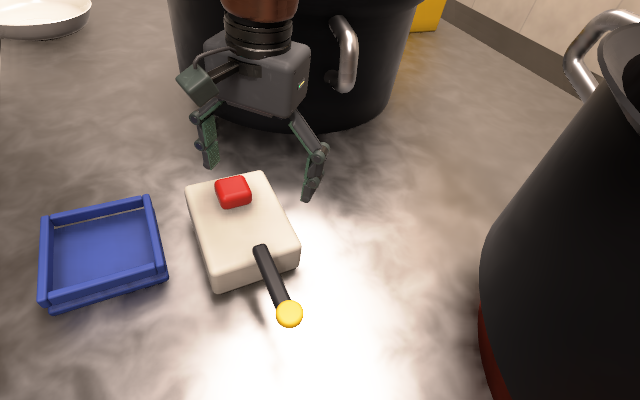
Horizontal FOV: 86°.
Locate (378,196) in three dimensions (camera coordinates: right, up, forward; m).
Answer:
(0.102, 0.006, 0.603)

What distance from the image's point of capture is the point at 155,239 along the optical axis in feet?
1.446

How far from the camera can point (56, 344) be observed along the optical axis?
0.378m

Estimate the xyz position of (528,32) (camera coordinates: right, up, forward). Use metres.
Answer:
(0.741, 0.595, 1.224)

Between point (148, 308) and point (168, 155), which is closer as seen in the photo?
point (148, 308)

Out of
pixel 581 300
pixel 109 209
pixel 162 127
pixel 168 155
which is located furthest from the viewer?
pixel 162 127

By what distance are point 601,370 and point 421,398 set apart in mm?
205

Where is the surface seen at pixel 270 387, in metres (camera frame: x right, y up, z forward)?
(-0.054, -0.204, 0.375)

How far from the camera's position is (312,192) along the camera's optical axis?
444mm

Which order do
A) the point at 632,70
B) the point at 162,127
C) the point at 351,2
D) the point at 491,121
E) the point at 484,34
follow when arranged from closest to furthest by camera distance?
1. the point at 632,70
2. the point at 351,2
3. the point at 162,127
4. the point at 491,121
5. the point at 484,34

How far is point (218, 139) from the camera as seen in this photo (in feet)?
2.156

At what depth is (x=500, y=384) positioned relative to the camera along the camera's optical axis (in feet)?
1.258

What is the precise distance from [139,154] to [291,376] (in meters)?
0.452

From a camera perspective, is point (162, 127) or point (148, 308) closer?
point (148, 308)

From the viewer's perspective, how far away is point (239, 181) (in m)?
0.473

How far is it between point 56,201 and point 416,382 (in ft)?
1.821

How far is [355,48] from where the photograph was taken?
491 mm

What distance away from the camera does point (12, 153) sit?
56.6cm

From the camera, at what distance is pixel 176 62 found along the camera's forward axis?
2.761 feet

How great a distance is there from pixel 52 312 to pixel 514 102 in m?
1.050

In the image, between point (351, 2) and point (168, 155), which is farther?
point (168, 155)

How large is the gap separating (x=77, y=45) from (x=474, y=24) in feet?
5.870

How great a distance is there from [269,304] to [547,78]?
1.696 meters
